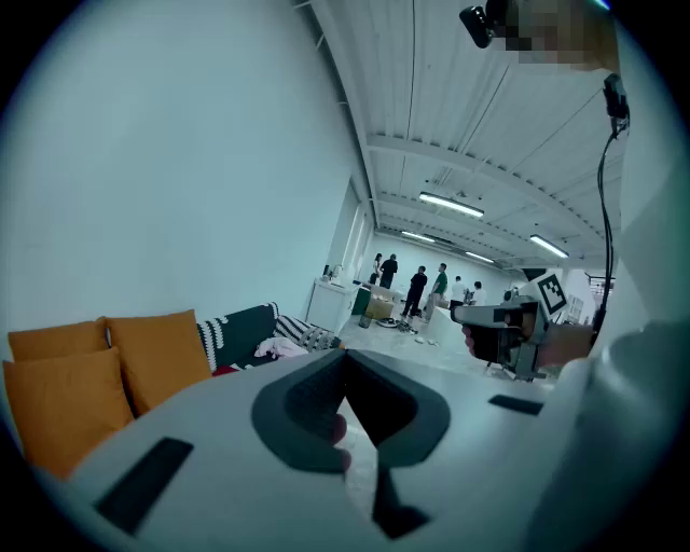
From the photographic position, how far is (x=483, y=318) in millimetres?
178

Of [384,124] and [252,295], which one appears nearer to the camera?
[252,295]

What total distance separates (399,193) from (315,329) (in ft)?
11.07

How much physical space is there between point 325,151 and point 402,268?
4.34m

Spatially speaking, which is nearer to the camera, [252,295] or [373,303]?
[252,295]

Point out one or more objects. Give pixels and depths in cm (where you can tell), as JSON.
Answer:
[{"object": "cushions", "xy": [163, 352]}, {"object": "cloth", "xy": [281, 347], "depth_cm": 101.5}]

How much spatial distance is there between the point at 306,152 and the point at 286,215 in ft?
1.77

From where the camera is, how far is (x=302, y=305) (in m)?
1.87

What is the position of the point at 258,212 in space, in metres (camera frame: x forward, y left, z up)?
(0.894, 0.521, 0.364)

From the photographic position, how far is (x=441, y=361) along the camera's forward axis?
2177 mm

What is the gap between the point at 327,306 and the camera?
78.93 inches

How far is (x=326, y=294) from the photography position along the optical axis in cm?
200.2

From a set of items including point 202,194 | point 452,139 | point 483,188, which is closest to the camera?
point 202,194

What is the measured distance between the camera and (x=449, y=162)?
1524 millimetres

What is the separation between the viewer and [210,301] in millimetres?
717

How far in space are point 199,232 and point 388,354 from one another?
2458 millimetres

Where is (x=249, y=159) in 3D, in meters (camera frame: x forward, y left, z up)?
(0.687, 0.498, 0.601)

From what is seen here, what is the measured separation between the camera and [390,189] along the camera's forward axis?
322.5 cm
